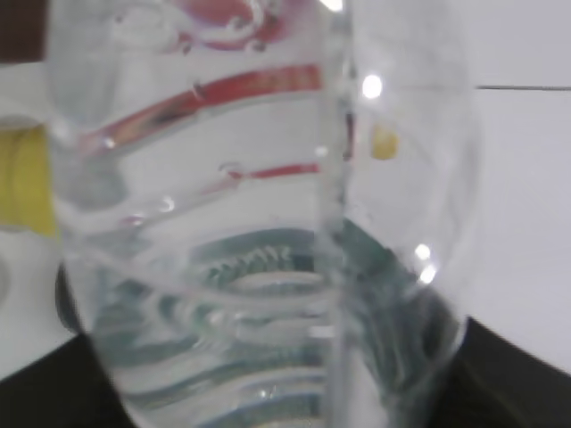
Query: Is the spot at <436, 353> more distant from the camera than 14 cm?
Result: No
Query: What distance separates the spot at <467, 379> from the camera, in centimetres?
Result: 6.5 cm
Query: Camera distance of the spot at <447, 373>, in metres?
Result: 0.068 m
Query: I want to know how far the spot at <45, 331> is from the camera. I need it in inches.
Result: 12.8 in
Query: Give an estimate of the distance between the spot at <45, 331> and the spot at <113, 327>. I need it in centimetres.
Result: 29.3 cm
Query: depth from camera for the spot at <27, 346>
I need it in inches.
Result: 12.3 in
